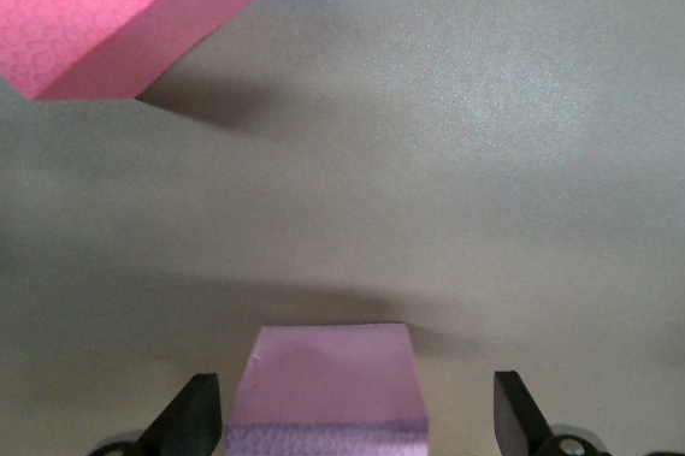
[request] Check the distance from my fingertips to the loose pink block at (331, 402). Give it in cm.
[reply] approx. 2.2 cm
